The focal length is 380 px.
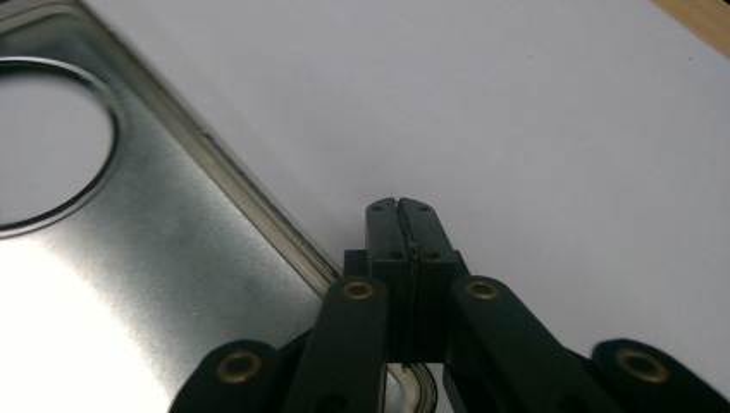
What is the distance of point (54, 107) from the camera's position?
0.096 meters

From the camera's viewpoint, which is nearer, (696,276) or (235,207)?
(235,207)

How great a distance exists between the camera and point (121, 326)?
80 millimetres

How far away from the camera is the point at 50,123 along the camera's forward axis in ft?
0.308

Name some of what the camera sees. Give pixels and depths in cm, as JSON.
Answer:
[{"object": "translucent grey phone case", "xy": [164, 258], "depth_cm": 8.7}]

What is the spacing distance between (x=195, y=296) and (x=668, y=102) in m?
0.201

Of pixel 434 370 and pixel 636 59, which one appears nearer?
pixel 434 370

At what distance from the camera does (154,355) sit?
7.9 cm

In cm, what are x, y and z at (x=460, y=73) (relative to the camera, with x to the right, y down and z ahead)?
(3.8, -5.3, 14.8)

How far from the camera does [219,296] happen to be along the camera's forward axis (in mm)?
86

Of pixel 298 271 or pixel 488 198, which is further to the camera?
pixel 488 198

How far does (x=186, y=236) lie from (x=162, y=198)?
1.2cm

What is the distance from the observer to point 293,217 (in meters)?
0.096

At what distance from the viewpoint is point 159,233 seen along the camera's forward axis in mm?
89

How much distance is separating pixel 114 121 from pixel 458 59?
0.122m

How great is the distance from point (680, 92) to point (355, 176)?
0.518ft

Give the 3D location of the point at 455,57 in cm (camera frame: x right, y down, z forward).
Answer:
(3.7, -6.0, 15.1)

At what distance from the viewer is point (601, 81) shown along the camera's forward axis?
0.527 ft
